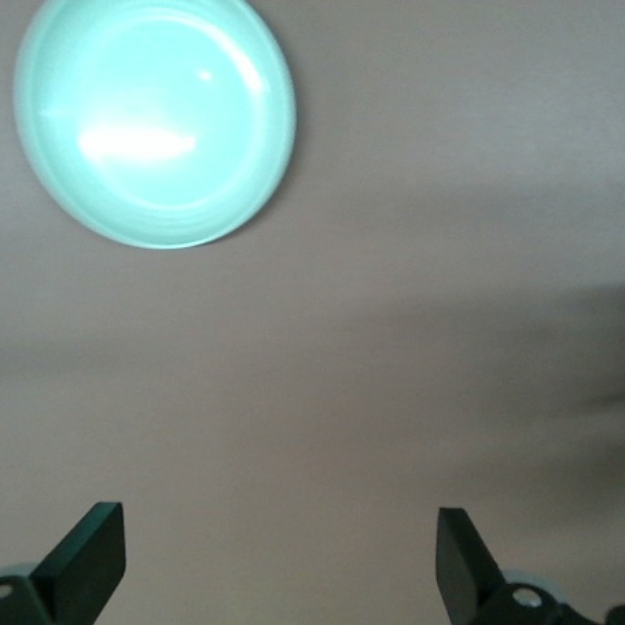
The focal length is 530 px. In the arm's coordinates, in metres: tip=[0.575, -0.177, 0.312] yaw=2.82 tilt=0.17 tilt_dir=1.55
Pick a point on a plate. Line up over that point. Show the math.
Plate: at (155, 103)
Spot straight below the gripper: (284, 317)
Error right in the picture ≈ -0.095 m
Error up in the picture ≈ 0.176 m
Picture right, in the arm's axes = (cos(yaw), sin(yaw)) = (cos(2.82), sin(2.82)) = (-0.949, 0.316)
Picture up, in the arm's axes = (-sin(yaw), cos(yaw)) = (-0.316, -0.949)
Move = error right × picture right + error up × picture up = -0.095 × (-0.949, 0.316) + 0.176 × (-0.316, -0.949) = (0.035, -0.197) m
Goal = tip + move = (0.575, -0.177) + (0.035, -0.197) = (0.610, -0.374) m
Length of the move = √(0.035² + (-0.197)²) = 0.200 m
Lined up before the move (within 0.02 m)? 0.200 ≥ 0.02, so no
